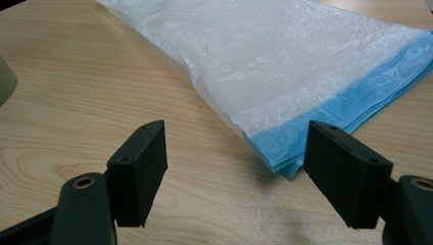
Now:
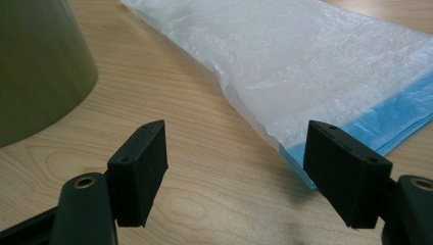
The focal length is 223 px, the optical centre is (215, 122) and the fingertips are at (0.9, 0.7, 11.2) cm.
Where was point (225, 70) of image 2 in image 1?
[196, 63]
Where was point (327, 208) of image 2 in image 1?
[290, 190]
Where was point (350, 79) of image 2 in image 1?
[317, 67]
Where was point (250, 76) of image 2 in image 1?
[222, 68]
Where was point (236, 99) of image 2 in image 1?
[204, 91]
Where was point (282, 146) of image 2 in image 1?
[245, 133]
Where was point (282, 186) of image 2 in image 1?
[248, 172]
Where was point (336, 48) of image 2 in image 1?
[305, 38]
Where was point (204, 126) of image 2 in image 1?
[176, 119]
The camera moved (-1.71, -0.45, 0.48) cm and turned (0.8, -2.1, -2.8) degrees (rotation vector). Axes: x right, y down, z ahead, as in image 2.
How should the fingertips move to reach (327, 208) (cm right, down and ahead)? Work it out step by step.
Match in image 1: (290, 190)
Lens distortion: small
Without the rotation = (290, 190) rotated by (-0.8, 2.1, 2.8) degrees = (296, 198)
Parallax in x = 296 - 327 = -31 px
Pixels from centre = 296 - 215 = 81 px
Depth = (focal length * move right - pixels from centre * move ahead) / parallax = (223 * (-1.71) - 81 * 0.48) / (-31) = (-381.33 - 38.88) / (-31) = -420.21 / (-31) = 13.6 cm
Right of the camera = (x - centre x) * depth / focal length = (327 - 215) * 13.6 / 223 = 6.8 cm
Down from the camera = (y - centre y) * depth / focal length = (208 - 122) * 13.6 / 223 = 5.2 cm
Offset = (right, down, depth) - fingertips = (6.8, 5.2, 13.6) - (0.9, 0.7, 11.2) = (5.9, 4.5, 2.4) cm
Would the fingertips close on that exact spot? no
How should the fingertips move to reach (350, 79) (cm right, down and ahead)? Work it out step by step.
Match in image 1: (317, 67)
Lens distortion: small
Without the rotation = (317, 67) rotated by (-0.8, 2.1, 2.8) degrees = (329, 75)
Parallax in x = 329 - 350 = -21 px
Pixels from centre = 329 - 215 = 114 px
Depth = (focal length * move right - pixels from centre * move ahead) / parallax = (223 * (-1.71) - 114 * 0.48) / (-21) = (-381.33 - 54.72) / (-21) = -436.05 / (-21) = 20.8 cm
Right of the camera = (x - centre x) * depth / focal length = (350 - 215) * 20.8 / 223 = 12.6 cm
Down from the camera = (y - centre y) * depth / focal length = (79 - 122) * 20.8 / 223 = -4.0 cm
Offset = (right, down, depth) - fingertips = (12.6, -4.0, 20.8) - (0.9, 0.7, 11.2) = (11.7, -4.7, 9.6) cm
Would the fingertips close on that exact spot? no
